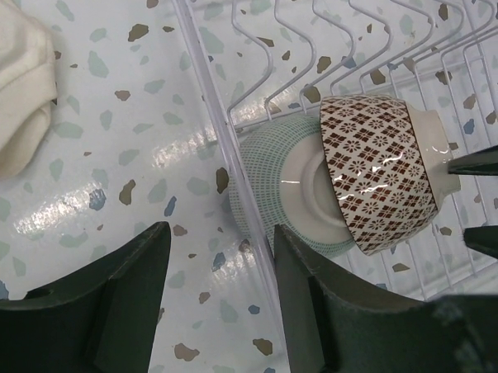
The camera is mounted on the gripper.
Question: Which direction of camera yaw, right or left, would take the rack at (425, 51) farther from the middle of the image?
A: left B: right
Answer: A: left

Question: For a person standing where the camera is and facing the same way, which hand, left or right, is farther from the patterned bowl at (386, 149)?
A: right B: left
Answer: B: left

